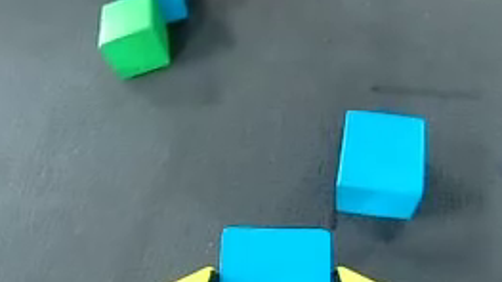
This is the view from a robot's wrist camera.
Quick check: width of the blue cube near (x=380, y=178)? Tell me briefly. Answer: Maybe 3 centimeters.
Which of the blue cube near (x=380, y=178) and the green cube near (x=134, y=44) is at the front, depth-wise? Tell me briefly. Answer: The blue cube is closest.
